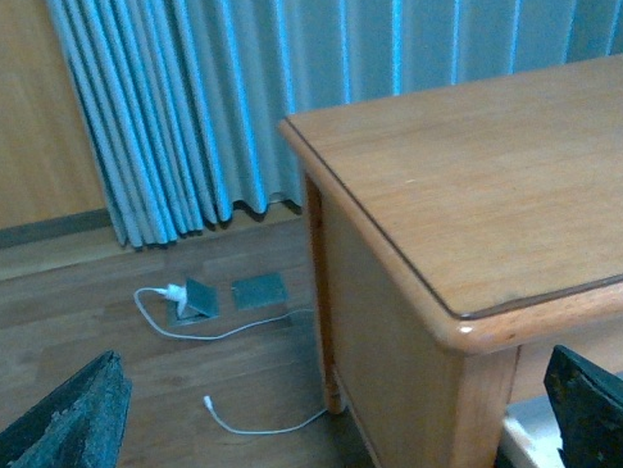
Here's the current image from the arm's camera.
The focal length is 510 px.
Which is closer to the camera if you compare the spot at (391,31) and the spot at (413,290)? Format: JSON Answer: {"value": "spot at (413,290)"}
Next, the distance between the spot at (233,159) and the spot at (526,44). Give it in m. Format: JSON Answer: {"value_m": 0.86}
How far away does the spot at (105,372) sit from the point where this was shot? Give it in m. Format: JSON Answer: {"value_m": 0.09}
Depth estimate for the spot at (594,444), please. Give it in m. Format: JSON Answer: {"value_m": 0.09}
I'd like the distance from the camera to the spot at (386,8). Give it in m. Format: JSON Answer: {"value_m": 1.30}
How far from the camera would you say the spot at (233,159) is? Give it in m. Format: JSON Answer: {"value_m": 1.43}
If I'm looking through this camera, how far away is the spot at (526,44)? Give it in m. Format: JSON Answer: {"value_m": 1.47}
